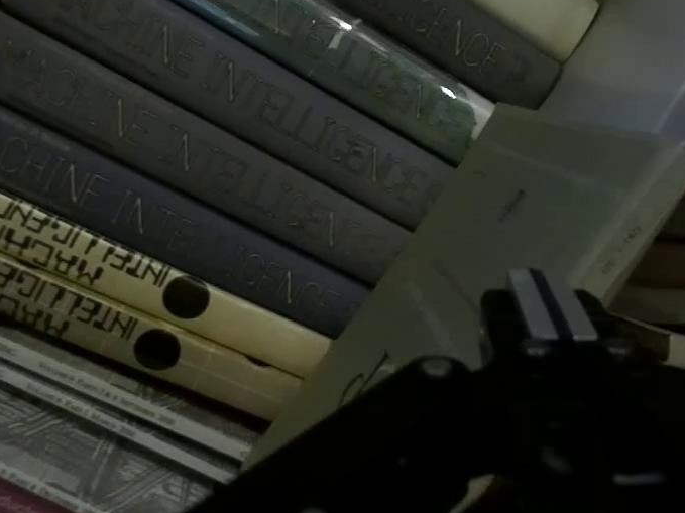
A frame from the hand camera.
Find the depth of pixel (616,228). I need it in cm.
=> 20.7 centimeters
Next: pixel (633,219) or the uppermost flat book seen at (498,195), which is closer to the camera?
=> pixel (633,219)
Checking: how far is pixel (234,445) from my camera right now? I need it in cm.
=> 38.2 centimeters
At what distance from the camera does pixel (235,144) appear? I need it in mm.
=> 362 millimeters
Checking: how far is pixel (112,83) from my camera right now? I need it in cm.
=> 35.2 centimeters
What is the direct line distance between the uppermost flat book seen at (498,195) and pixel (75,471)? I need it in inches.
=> 9.3 inches
